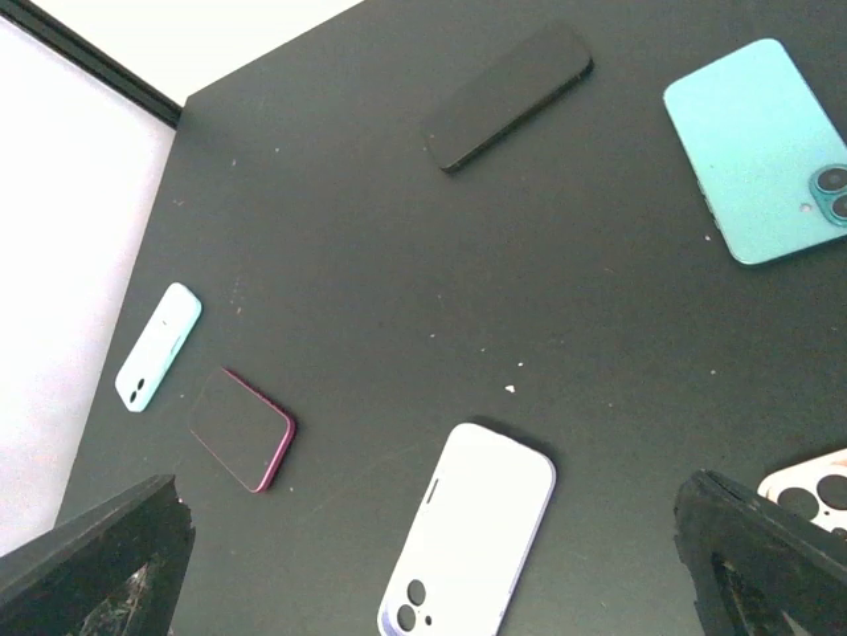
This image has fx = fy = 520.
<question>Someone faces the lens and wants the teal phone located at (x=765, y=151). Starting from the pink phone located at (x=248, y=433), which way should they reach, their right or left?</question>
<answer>left</answer>
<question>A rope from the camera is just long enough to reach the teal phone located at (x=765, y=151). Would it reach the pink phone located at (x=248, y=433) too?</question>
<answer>no</answer>
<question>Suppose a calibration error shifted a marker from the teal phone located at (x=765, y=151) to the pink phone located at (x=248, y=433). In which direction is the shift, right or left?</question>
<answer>left</answer>
